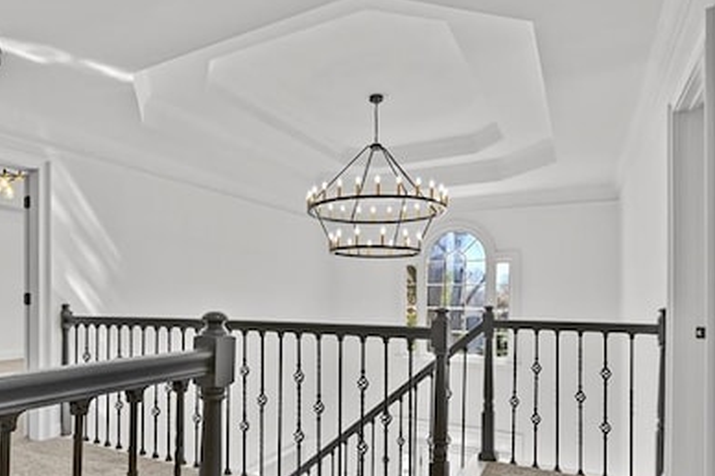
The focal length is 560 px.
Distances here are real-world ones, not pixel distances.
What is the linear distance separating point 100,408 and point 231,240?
218cm

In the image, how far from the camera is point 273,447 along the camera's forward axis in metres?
6.07

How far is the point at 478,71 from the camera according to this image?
157 inches

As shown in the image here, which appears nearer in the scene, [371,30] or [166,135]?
[371,30]

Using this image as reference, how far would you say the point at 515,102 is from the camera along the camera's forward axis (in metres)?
4.51

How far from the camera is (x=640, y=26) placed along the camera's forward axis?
9.95 feet

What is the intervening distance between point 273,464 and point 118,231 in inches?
124

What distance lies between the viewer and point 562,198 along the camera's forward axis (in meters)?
6.71

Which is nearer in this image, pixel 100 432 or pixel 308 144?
pixel 100 432

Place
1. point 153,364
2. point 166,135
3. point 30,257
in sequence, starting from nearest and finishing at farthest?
1. point 153,364
2. point 30,257
3. point 166,135

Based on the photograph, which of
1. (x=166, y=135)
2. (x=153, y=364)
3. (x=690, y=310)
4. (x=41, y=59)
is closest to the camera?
(x=153, y=364)

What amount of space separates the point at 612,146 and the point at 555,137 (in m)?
0.54

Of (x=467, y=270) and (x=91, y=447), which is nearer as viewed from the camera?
(x=91, y=447)

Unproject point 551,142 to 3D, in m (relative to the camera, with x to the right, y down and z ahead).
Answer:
(1.71, -0.82, 5.30)

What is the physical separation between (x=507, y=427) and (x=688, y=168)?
4.82 meters

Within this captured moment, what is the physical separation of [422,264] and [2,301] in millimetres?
6258

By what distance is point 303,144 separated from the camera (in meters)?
5.66

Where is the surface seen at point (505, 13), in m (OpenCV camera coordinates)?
(0.71, -1.08, 2.95)

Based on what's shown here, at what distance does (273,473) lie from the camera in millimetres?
5948

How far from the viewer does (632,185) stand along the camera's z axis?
5111 mm

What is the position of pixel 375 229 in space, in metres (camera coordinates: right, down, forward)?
(0.21, -0.09, 7.53)

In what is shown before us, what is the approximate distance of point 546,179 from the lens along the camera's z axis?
6.25m

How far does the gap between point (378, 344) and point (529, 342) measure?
213cm
